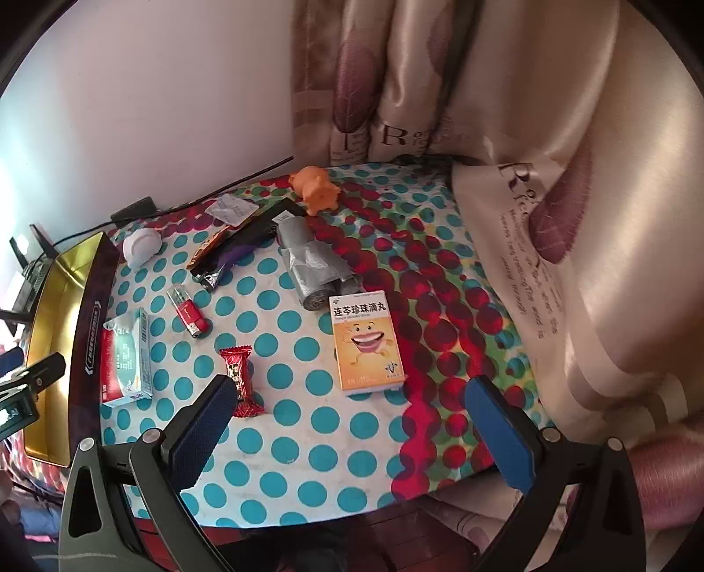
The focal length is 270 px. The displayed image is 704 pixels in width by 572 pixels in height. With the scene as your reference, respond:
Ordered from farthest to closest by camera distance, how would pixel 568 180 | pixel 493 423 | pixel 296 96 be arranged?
1. pixel 296 96
2. pixel 568 180
3. pixel 493 423

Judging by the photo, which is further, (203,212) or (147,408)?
(203,212)

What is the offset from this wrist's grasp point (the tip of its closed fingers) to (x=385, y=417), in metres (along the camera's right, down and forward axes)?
(0.027, 0.064, 0.088)

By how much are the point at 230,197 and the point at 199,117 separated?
13.6 cm

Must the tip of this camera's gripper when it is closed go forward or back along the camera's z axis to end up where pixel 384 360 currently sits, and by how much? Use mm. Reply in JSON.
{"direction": "forward", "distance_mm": 84}

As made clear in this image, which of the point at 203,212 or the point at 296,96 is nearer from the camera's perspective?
the point at 296,96

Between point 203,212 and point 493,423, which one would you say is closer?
point 493,423

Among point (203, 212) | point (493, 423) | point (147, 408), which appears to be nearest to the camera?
point (493, 423)

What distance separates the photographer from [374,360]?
0.699 feet

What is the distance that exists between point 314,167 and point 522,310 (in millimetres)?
309

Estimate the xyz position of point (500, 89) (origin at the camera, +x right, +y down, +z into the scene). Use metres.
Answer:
(0.168, -0.239, 0.205)

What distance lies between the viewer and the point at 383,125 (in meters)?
0.314

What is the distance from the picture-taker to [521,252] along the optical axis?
0.271 m

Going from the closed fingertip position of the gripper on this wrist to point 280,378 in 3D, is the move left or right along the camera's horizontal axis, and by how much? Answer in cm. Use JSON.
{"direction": "left", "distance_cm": 6.6}

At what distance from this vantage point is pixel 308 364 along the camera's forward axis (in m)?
0.241

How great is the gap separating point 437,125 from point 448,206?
12.0 centimetres

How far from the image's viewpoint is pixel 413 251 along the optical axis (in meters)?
0.304

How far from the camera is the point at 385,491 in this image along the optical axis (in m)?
0.184

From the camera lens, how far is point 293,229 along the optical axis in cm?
28.9

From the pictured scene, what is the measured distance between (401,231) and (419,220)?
3.1cm

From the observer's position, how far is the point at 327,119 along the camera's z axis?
0.332 m

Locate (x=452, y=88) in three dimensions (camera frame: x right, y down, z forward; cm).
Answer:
(12.0, -25.7, 23.9)

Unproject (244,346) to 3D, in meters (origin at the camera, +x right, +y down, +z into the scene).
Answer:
(-0.099, 0.042, 0.233)

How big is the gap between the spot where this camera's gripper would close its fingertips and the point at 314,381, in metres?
0.115

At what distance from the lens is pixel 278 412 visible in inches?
8.57

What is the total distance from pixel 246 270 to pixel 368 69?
28.8 cm

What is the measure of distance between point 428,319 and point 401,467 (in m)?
0.143
